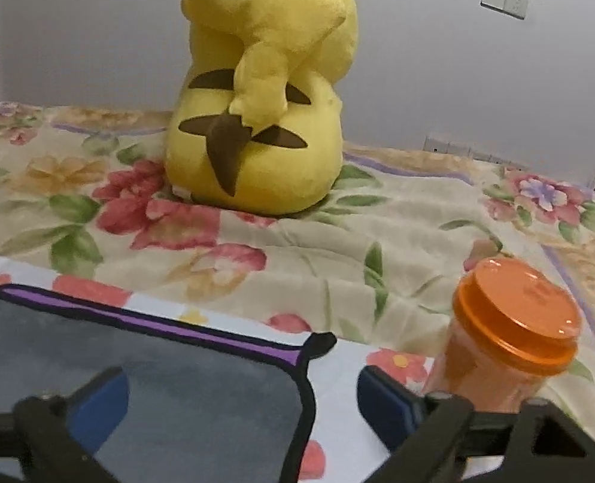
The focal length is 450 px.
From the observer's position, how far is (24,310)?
0.308 metres

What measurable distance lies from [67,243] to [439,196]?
546 mm

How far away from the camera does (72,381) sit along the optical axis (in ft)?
0.861

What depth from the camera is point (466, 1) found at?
4.132ft

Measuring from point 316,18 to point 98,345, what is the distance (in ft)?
1.275

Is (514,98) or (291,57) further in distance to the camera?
(514,98)

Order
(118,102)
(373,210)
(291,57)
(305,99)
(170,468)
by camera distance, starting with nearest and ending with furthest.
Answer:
(170,468) → (291,57) → (305,99) → (373,210) → (118,102)

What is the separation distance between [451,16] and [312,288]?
4.197 ft

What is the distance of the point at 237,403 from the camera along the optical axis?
0.278 meters

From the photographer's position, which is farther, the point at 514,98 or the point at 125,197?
the point at 514,98

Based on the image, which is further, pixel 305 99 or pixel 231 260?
pixel 305 99

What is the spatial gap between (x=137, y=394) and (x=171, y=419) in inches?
1.27

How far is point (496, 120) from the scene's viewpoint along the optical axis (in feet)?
4.777

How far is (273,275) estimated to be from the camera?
1.495 ft

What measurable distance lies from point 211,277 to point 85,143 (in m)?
0.430

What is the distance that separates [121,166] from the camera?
632mm

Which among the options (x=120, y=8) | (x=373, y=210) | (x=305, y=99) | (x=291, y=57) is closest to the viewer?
(x=291, y=57)

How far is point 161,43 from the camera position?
1.421m

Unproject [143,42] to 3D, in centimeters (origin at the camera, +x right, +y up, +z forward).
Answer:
(-53.5, 73.1, 142.2)

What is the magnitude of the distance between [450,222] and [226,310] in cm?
38.1

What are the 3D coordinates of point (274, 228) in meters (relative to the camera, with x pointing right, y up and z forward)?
(-0.027, 0.015, 0.526)

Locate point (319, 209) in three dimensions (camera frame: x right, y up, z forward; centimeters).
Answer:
(3.1, 4.4, 60.2)

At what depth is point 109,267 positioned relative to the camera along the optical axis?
0.425 meters
